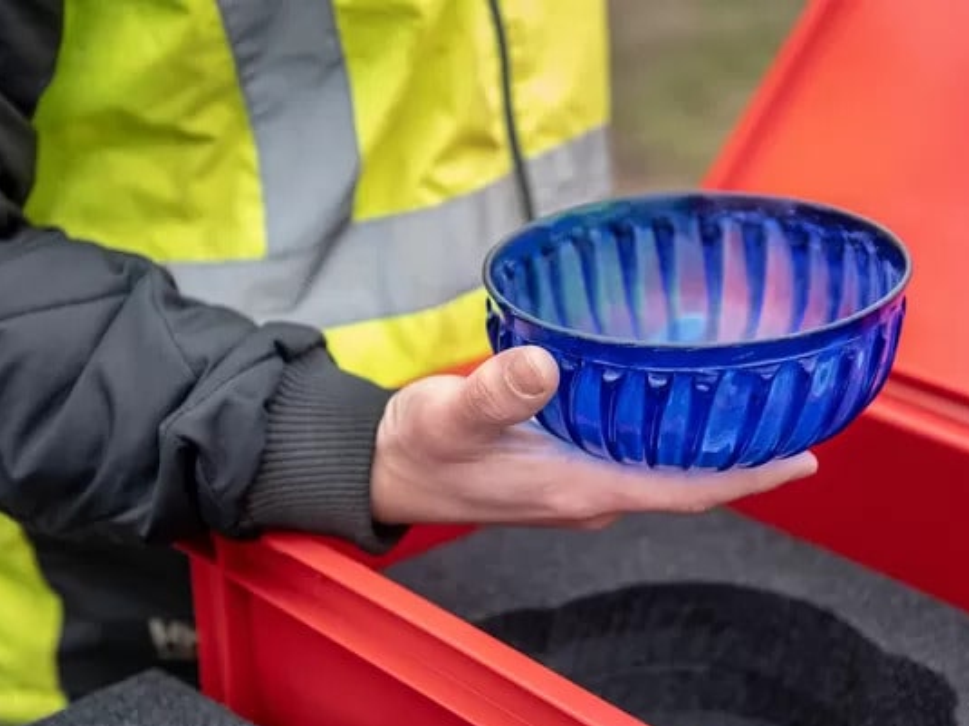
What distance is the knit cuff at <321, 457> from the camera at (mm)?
1062 mm
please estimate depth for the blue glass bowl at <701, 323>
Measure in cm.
117.1 cm
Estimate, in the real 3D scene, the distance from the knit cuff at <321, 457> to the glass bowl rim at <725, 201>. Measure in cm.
21.4 cm
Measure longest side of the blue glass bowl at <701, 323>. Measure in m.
0.171 m
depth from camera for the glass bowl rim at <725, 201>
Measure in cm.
113.3 cm
